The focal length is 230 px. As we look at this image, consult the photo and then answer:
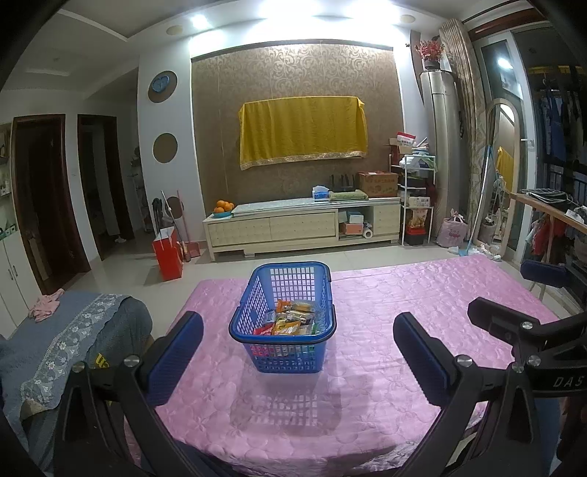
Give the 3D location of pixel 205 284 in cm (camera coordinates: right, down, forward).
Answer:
(-31.9, 13.3, 73.6)

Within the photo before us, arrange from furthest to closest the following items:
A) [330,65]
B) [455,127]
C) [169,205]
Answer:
[169,205] > [330,65] > [455,127]

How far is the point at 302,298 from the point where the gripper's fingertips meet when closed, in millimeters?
462

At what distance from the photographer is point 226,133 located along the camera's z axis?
6.097 ft

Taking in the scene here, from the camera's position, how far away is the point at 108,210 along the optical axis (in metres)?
2.783

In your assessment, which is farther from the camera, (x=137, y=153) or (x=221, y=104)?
(x=137, y=153)

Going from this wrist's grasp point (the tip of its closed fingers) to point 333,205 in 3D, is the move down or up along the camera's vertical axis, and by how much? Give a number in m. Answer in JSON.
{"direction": "up", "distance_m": 0.365}

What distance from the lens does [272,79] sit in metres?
1.665

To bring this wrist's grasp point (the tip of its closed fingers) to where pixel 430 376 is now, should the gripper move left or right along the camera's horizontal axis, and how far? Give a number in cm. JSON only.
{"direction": "right", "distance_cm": 5.3}

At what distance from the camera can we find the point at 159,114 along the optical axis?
1.676m

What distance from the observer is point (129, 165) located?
2.598m

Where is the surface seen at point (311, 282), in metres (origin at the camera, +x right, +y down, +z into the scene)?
(0.037, 0.091, 0.566)

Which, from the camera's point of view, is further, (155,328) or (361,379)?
(155,328)

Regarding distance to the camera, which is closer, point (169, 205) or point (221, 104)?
point (221, 104)

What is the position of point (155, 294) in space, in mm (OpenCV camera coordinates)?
(-1096, 375, 1461)

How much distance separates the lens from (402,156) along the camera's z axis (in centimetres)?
171.0

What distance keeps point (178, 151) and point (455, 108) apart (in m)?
2.707

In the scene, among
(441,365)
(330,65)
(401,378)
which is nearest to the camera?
(441,365)

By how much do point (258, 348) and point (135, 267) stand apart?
89.62 inches

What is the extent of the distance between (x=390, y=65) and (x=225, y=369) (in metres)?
2.647

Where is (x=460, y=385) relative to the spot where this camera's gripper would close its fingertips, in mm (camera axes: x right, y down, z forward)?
(56, 12, -81)

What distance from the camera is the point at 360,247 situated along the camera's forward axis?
6.390 feet

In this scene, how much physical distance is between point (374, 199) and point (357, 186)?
0.929ft

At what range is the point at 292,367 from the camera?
0.378m

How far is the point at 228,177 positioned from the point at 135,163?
6.554ft

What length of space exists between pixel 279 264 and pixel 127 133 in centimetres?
358.9

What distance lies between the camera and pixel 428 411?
10.14 inches
